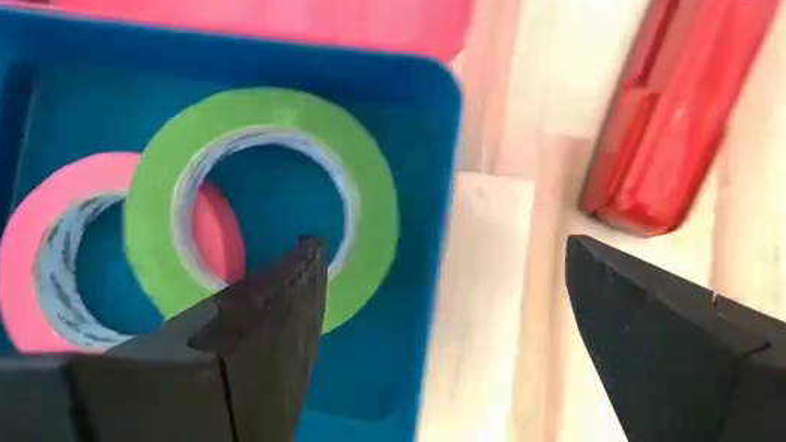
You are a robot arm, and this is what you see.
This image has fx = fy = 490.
If someone at the camera is told to take the leftmost of the two, which do they pick, the green tape roll @ column 266, row 202 or the pink tape roll @ column 66, row 262?
The pink tape roll.
Would a gripper entering from the right border of the photo reach the pink tape roll @ column 66, row 262 sooner than one entering from the left border?
No.
